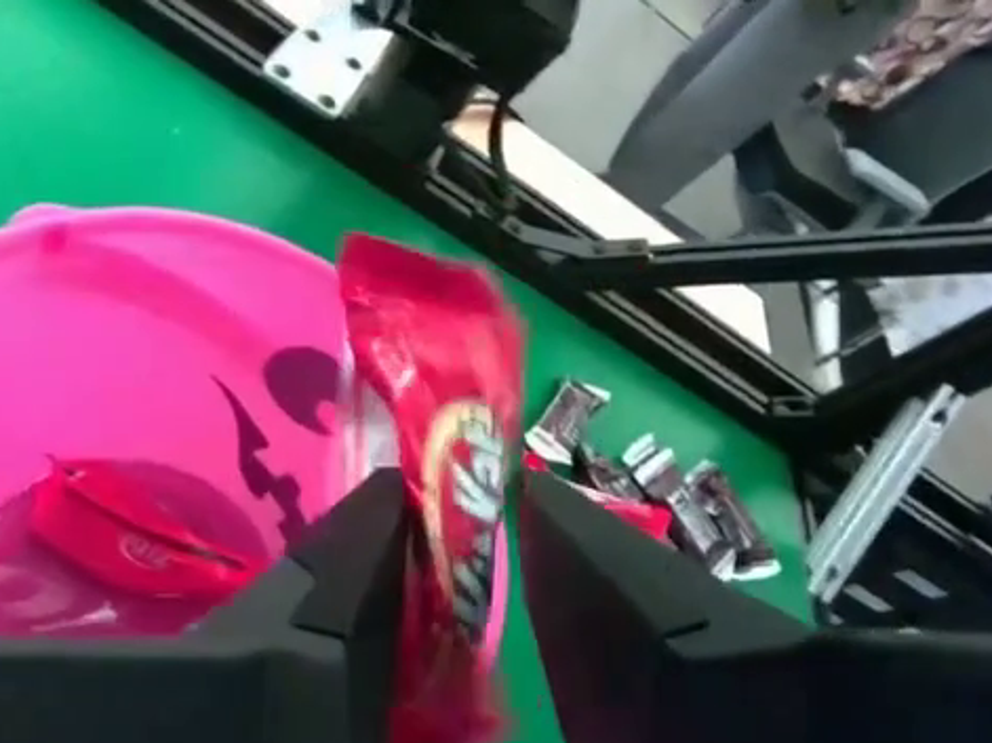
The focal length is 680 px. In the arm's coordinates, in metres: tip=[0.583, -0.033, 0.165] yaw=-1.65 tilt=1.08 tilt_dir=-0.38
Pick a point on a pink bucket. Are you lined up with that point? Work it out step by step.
Pink bucket: pixel (45, 400)
Where the gripper would land if it went straight down: (469, 503)
Gap right in the picture ≈ -0.072 m
Gap up in the picture ≈ 0.064 m
Picture right, in the arm's axes = (cos(yaw), sin(yaw)) = (cos(-1.65), sin(-1.65)) = (-0.079, -0.997)
Picture up, in the arm's axes = (-sin(yaw), cos(yaw)) = (0.997, -0.079)
Move = gap right × picture right + gap up × picture up = -0.072 × (-0.079, -0.997) + 0.064 × (0.997, -0.079) = (0.069, 0.067) m
Target = tip + move = (0.583, -0.033) + (0.069, 0.067) = (0.652, 0.034) m
Length of the move = √(0.069² + 0.067²) = 0.096 m
Lined up (within 0.02 m)? 0.096 ≥ 0.02, so no
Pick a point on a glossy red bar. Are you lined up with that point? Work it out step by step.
Glossy red bar: pixel (434, 506)
Where the gripper would land if it went straight down: (469, 503)
Gap right in the picture ≈ -0.013 m
Gap up in the picture ≈ -0.008 m
Picture right, in the arm's axes = (cos(yaw), sin(yaw)) = (cos(-1.65), sin(-1.65)) = (-0.079, -0.997)
Picture up, in the arm's axes = (-sin(yaw), cos(yaw)) = (0.997, -0.079)
Move = gap right × picture right + gap up × picture up = -0.013 × (-0.079, -0.997) + (-0.008) × (0.997, -0.079) = (-0.007, 0.014) m
Target = tip + move = (0.583, -0.033) + (-0.007, 0.014) = (0.576, -0.019) m
Length of the move = √((-0.007)² + 0.014²) = 0.016 m
Lined up (within 0.02 m)? 0.016 < 0.02, so yes
